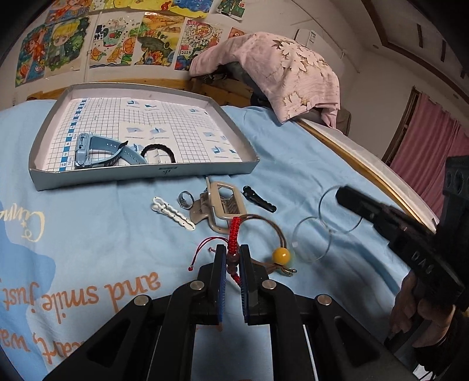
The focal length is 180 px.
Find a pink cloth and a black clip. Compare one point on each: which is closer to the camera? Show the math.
Pink cloth: at (278, 73), depth ≈ 46.1 cm
Black clip: at (259, 199), depth ≈ 24.0 cm
Depths: 24.0 < 46.1
Closer: black clip
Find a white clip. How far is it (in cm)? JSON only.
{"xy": [173, 212], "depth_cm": 19.0}
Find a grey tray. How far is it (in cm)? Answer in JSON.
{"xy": [141, 176], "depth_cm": 19.7}
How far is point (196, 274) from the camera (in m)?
0.14
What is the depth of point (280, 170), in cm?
30.3
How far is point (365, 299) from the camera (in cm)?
15.1
